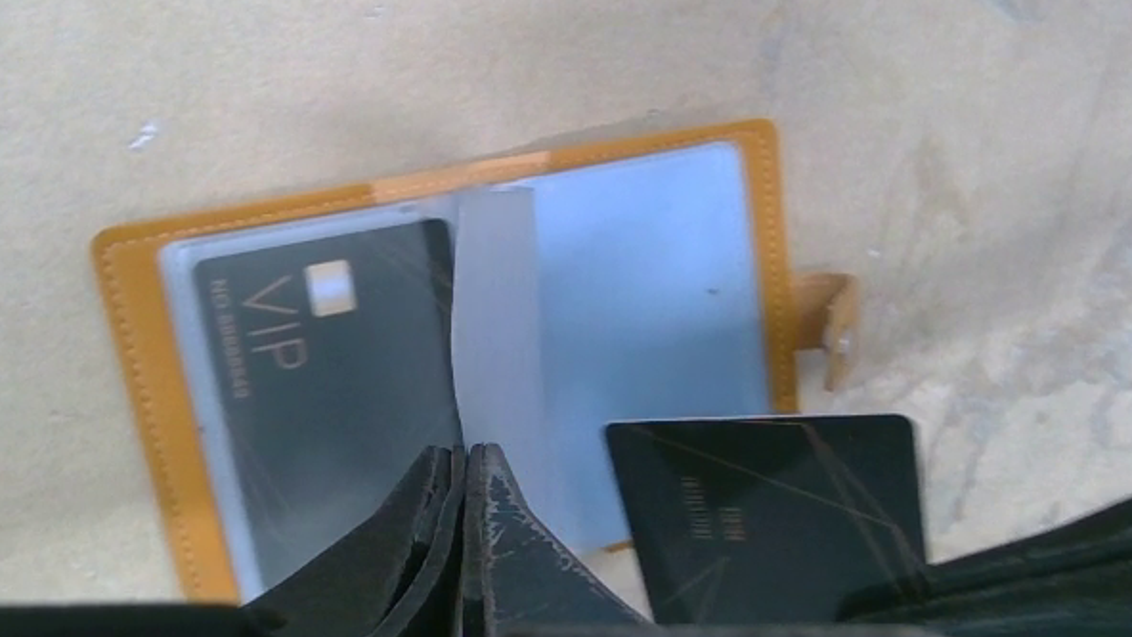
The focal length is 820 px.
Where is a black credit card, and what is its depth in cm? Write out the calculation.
Position in the image: (331, 307)
Endpoints: (225, 416), (452, 392)
Apparent size = sqrt((452 - 225)**2 + (416 - 392)**2) = 228 px
True size ~ 5.1 cm
Depth = focal length * true size / apparent size = 820 * 5.1 / 228 = 18.3 cm
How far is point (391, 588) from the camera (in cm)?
8.1
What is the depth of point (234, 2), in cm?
16.7
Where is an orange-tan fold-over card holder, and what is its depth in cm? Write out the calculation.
Position in the image: (511, 299)
Endpoints: (137, 427), (858, 296)
Apparent size = sqrt((858 - 137)**2 + (427 - 296)**2) = 733 px
True size ~ 19.0 cm
Depth = focal length * true size / apparent size = 820 * 19.0 / 733 = 21.3 cm
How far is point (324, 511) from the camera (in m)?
0.188
